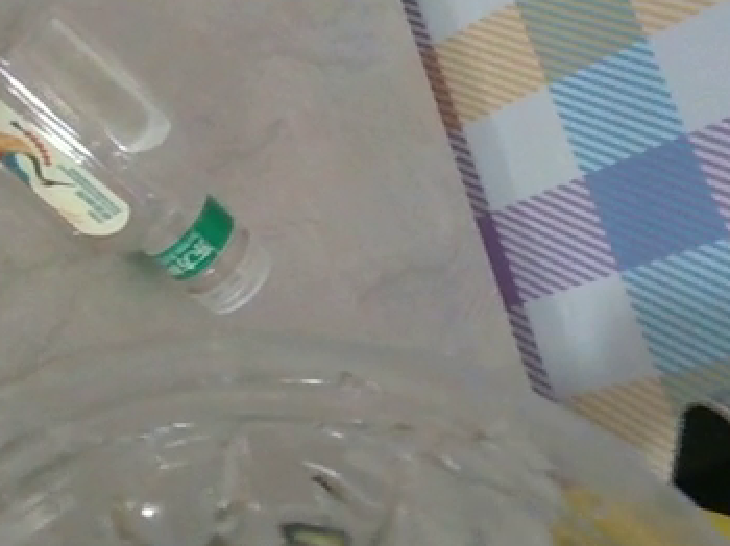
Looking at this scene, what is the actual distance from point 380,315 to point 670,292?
0.28 metres

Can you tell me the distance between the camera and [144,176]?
0.34m

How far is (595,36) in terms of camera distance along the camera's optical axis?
73.1 centimetres

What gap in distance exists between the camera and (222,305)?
379 millimetres

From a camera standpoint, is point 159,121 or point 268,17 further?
point 268,17

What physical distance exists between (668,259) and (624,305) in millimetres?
51

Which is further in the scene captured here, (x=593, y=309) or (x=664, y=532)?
(x=593, y=309)

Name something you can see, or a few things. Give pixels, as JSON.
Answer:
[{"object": "clear ribbed plastic bottle", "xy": [265, 532]}]

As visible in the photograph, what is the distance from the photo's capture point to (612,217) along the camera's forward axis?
73.0 cm

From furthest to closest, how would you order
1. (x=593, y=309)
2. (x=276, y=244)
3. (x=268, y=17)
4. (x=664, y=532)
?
(x=593, y=309), (x=268, y=17), (x=276, y=244), (x=664, y=532)

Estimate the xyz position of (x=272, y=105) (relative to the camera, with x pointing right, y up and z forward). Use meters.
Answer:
(-0.060, 0.108, 0.521)

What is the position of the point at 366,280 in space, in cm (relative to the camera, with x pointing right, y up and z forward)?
(-0.1, -0.4, 54.4)

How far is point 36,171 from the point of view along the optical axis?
315mm

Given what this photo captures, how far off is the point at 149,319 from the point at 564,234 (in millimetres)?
467

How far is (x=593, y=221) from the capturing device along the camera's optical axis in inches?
29.01

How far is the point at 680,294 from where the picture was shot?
70.3 centimetres

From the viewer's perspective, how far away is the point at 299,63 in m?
0.57

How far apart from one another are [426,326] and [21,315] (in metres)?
0.32
